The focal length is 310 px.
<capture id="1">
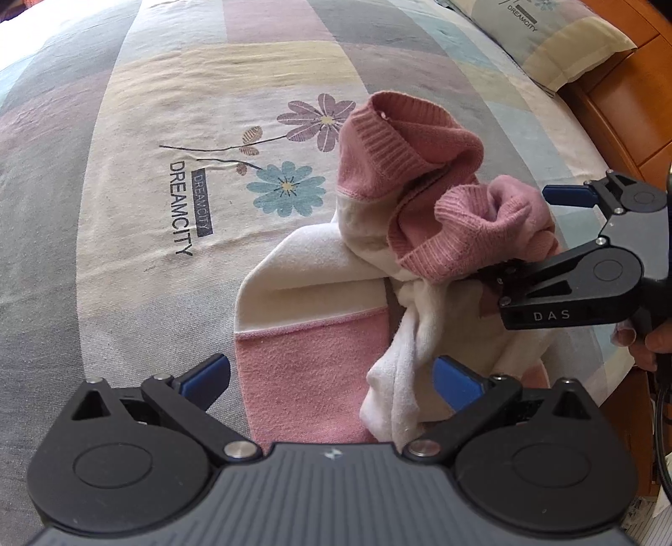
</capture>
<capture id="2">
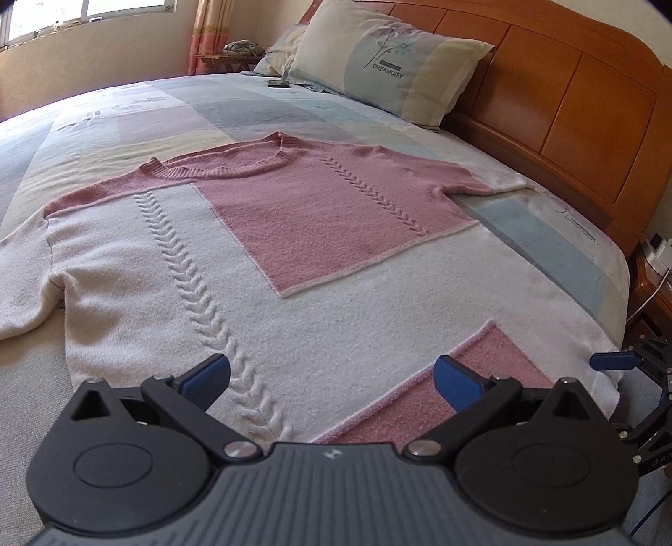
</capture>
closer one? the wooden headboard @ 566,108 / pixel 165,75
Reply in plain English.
Measured from the camera, the closer of the wooden headboard @ 566,108 and pixel 165,75 is the wooden headboard @ 566,108.
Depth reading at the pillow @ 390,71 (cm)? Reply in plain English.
Seen from the camera, the pillow @ 390,71 lies at a depth of 75.3 centimeters.
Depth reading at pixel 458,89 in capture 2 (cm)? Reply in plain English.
The camera sees pixel 458,89 in capture 2 at a depth of 72.8 centimeters.
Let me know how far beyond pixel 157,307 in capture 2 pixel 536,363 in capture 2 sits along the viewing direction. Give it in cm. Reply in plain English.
Depth-wise, pixel 536,363 in capture 2 exceeds pixel 157,307 in capture 2 by 3.0 centimeters.
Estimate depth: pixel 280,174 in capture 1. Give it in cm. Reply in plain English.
Pixel 280,174 in capture 1 sits 28.1 centimeters from the camera.
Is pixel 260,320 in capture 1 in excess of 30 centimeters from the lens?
No
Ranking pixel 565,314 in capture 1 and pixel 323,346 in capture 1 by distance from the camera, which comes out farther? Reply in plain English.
Between pixel 323,346 in capture 1 and pixel 565,314 in capture 1, the one that lies farther from the camera is pixel 323,346 in capture 1.
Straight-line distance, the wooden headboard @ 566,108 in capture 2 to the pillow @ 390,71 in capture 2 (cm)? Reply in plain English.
From the wooden headboard @ 566,108 in capture 2 to the pillow @ 390,71 in capture 2 it is 52.6 centimeters.
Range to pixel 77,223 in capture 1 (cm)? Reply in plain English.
The estimated depth of pixel 77,223 in capture 1 from the camera is 21.1 centimeters.
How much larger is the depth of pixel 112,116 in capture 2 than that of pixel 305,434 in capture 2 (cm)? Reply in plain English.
Compared with pixel 305,434 in capture 2, pixel 112,116 in capture 2 is farther from the lens by 33.6 centimeters.
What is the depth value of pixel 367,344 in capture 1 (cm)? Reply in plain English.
The distance from the camera to pixel 367,344 in capture 1 is 24.1 centimeters.
